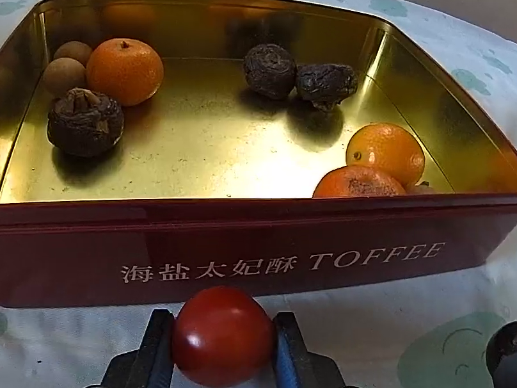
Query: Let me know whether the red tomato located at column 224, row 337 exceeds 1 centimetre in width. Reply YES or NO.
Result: YES
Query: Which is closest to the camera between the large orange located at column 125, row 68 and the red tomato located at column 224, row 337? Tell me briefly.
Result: Should be the red tomato.
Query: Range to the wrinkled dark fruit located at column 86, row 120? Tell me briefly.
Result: The wrinkled dark fruit located at column 86, row 120 sits about 16.8 centimetres away.
